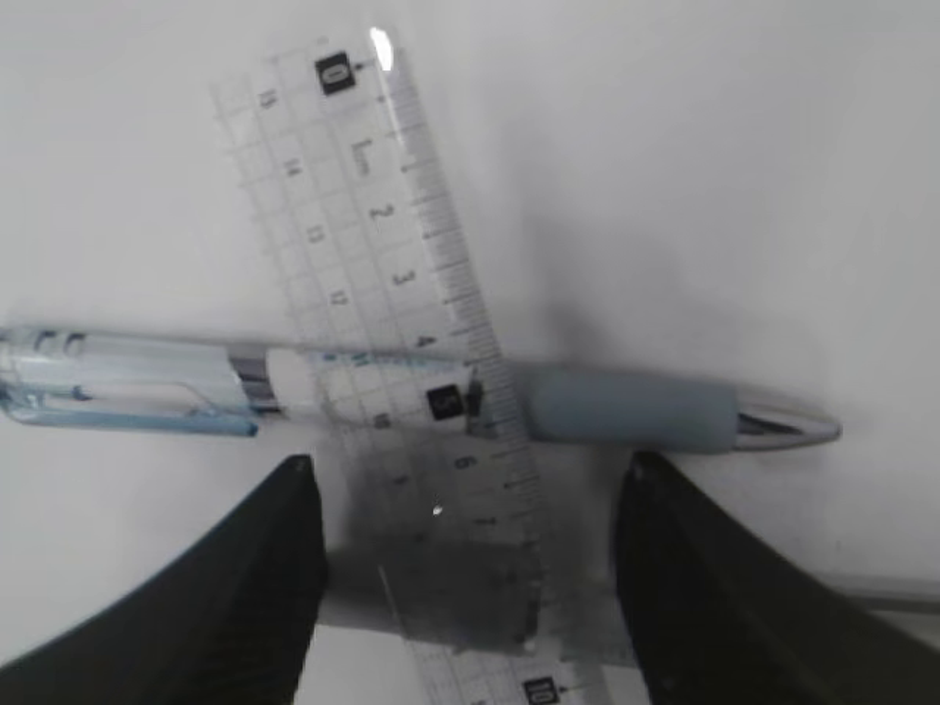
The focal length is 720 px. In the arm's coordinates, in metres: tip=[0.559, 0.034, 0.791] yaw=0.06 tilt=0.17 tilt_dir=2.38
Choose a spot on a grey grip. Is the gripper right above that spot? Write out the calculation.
Grey grip: pixel (617, 410)
Where the gripper would land: (466, 476)
Offset right in the image ~ 0.023 m
Offset up in the image ~ 0.016 m
Image right, in the arm's axes = (cos(yaw), sin(yaw)) = (cos(0.06), sin(0.06)) = (0.998, 0.060)
Image up, in the arm's axes = (-sin(yaw), cos(yaw)) = (-0.060, 0.998)
Move = offset right * image right + offset up * image up = 0.023 * (0.998, 0.060) + 0.016 * (-0.060, 0.998) = (0.022, 0.017) m
New position = tip + move = (0.559, 0.034) + (0.022, 0.017) = (0.581, 0.051) m
Distance to move = sqrt(0.022**2 + 0.017**2) = 0.028 m
Lined up (within 0.02 m)? 0.028 >= 0.02, so no
